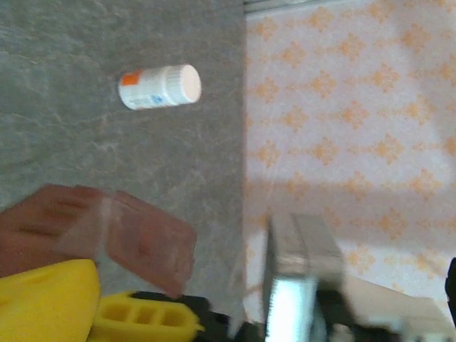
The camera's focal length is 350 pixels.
- How wide is the white pill bottle from the gripper's point of view (centimetres)? Answer in JSON.
- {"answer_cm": 4.1}
